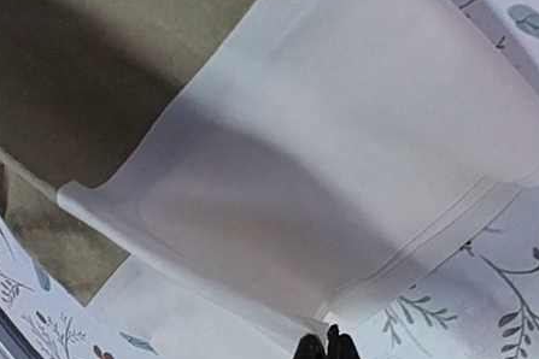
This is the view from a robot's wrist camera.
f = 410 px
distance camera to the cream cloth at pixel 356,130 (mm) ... 108
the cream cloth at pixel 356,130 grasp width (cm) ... 8.6
